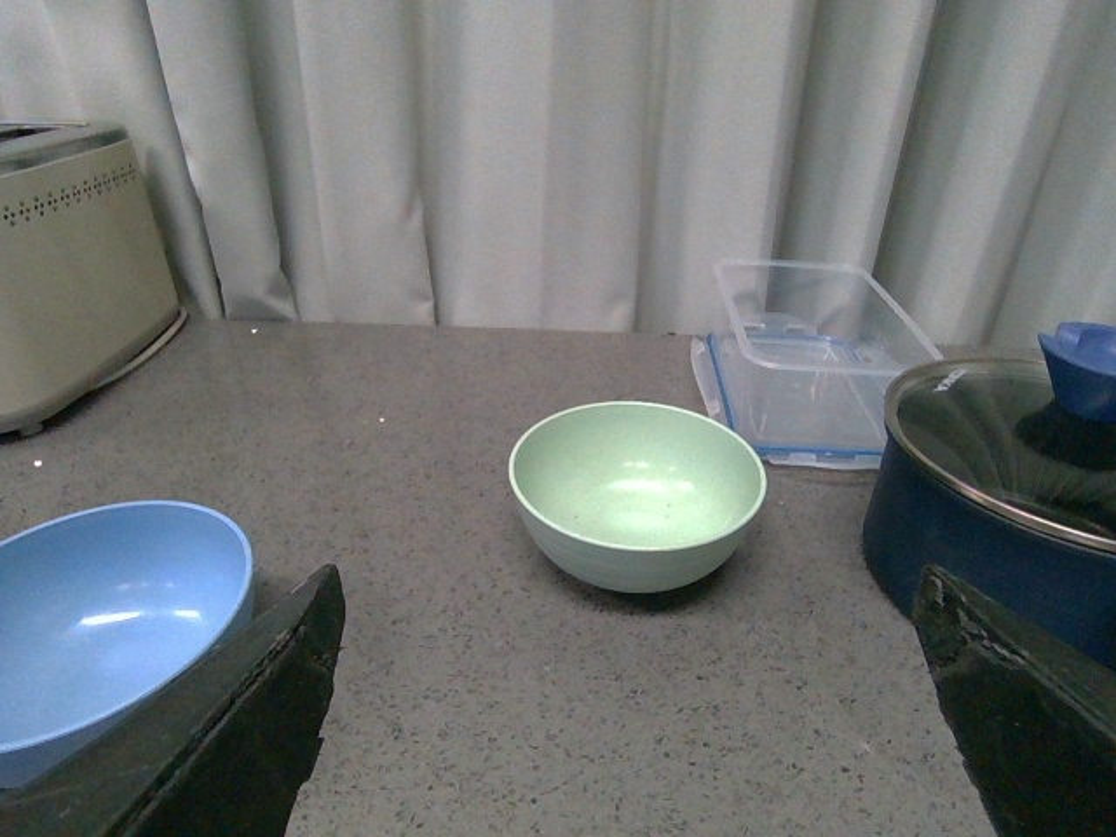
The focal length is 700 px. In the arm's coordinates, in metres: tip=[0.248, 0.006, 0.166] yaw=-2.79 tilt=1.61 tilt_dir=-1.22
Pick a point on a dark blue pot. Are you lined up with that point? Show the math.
Dark blue pot: at (956, 544)
Going straight down, the gripper lands: below the picture
Gap right in the picture ≈ 0.170 m
Gap up in the picture ≈ 0.173 m
Picture right, in the arm's axes = (cos(yaw), sin(yaw)) = (cos(-2.79), sin(-2.79)) = (-0.939, -0.344)
Picture up, in the arm's axes = (-sin(yaw), cos(yaw)) = (0.344, -0.939)
Move = gap right × picture right + gap up × picture up = 0.170 × (-0.939, -0.344) + 0.173 × (0.344, -0.939) = (-0.100, -0.221) m
Target = tip + move = (0.248, 0.006) + (-0.100, -0.221) = (0.148, -0.215) m
Length of the move = √((-0.100)² + (-0.221)²) = 0.243 m
Lined up (within 0.02 m)? 0.243 ≥ 0.02, so no
